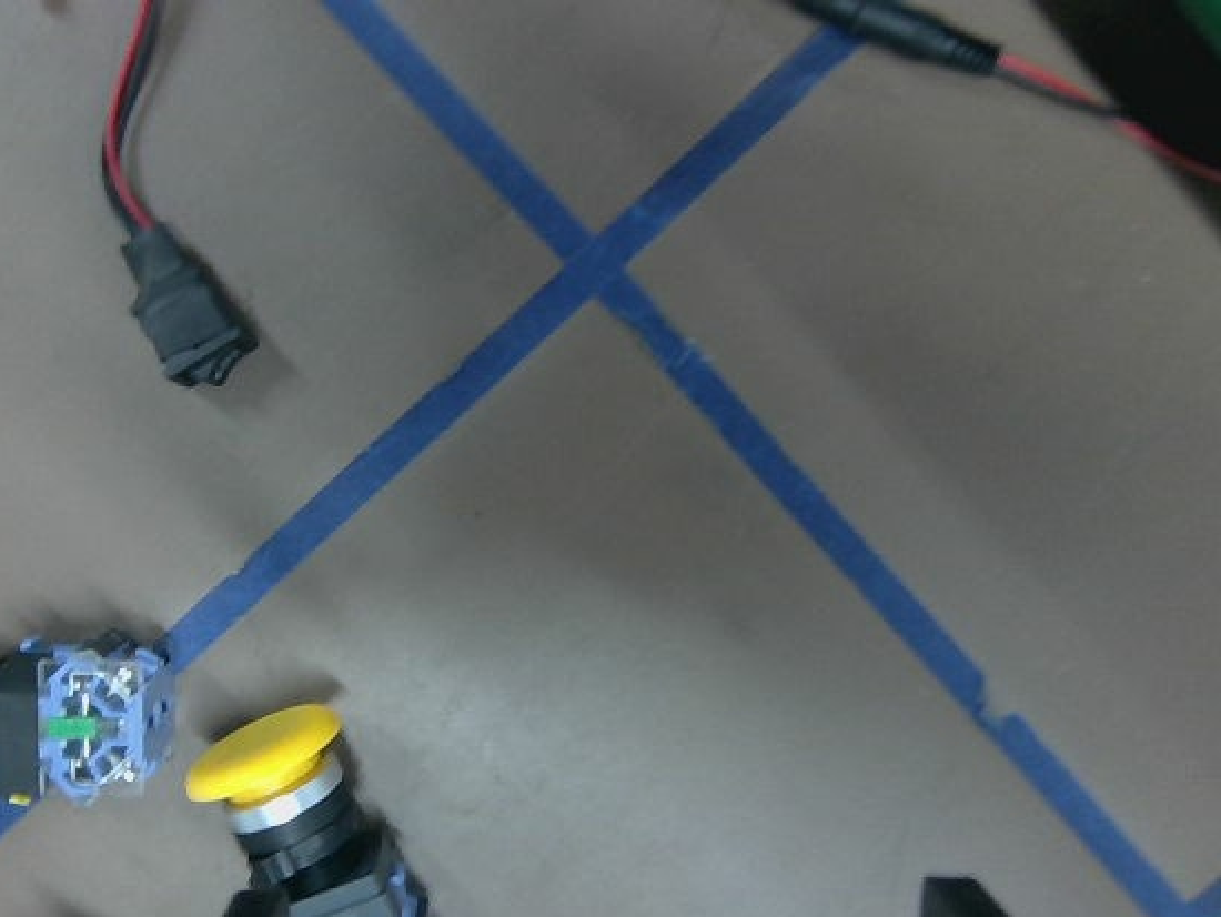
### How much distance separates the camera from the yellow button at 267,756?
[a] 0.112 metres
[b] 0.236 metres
b

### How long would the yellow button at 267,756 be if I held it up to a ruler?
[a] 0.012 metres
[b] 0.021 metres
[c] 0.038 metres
c

